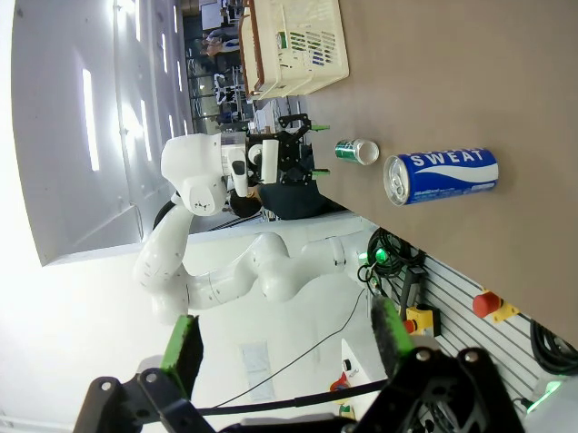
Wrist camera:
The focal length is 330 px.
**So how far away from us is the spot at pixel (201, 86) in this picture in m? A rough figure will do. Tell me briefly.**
6.4 m from the camera.

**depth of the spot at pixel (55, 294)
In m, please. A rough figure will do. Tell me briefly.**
1.8 m from the camera.

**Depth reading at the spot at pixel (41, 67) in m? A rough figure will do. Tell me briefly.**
Roughly 1.8 m from the viewpoint.

